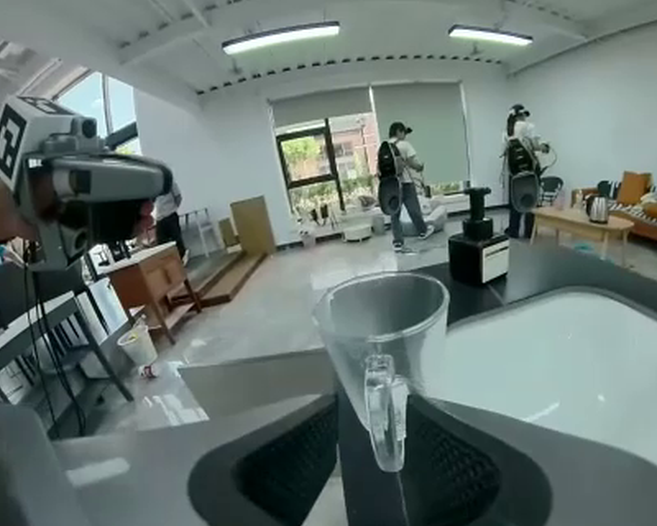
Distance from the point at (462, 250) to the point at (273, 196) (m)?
4.27
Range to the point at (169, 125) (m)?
3.83
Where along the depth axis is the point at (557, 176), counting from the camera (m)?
2.99
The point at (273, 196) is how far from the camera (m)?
4.28
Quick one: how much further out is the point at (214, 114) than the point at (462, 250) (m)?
3.51
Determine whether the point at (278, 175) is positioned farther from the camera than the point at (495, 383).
Yes.
